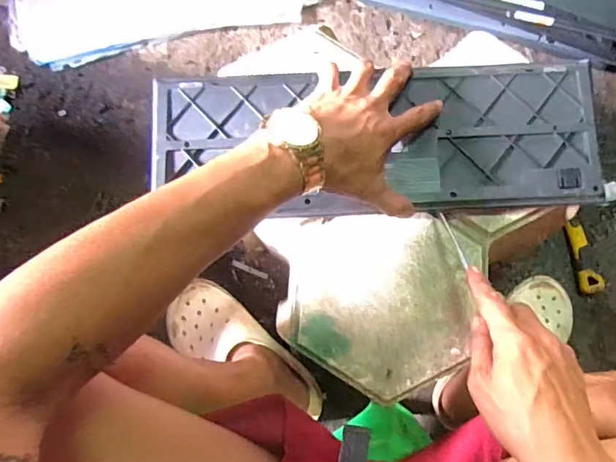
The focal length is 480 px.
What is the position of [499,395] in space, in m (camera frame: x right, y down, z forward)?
(0.138, 0.118, 0.328)

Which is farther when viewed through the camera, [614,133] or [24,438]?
[614,133]

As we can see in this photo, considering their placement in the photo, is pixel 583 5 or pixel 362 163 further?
pixel 583 5

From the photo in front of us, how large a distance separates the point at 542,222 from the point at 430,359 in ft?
0.72

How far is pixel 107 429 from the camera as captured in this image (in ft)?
1.30

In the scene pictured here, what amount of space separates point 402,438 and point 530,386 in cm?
30.9

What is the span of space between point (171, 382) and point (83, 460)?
122 millimetres

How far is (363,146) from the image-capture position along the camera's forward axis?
397mm

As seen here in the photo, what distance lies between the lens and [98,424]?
1.282 feet

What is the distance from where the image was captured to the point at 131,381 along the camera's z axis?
0.45 m

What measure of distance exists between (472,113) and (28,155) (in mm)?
687

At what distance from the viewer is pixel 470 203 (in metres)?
0.46

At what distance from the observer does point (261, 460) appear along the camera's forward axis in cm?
47.2

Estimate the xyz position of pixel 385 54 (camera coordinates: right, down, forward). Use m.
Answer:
(0.129, -0.289, 0.770)

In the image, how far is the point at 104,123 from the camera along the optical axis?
780mm

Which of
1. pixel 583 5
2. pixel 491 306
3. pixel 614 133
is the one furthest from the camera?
pixel 614 133

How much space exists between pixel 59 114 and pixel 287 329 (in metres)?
0.54

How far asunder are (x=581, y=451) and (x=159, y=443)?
1.106 ft

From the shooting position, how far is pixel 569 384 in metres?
0.32

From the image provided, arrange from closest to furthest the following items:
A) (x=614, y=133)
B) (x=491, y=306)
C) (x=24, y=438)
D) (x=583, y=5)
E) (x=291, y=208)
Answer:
(x=24, y=438)
(x=491, y=306)
(x=291, y=208)
(x=583, y=5)
(x=614, y=133)

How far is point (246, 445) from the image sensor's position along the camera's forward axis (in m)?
0.47

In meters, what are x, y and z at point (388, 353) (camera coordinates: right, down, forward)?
(0.082, 0.122, 0.469)

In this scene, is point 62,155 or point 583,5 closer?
point 583,5
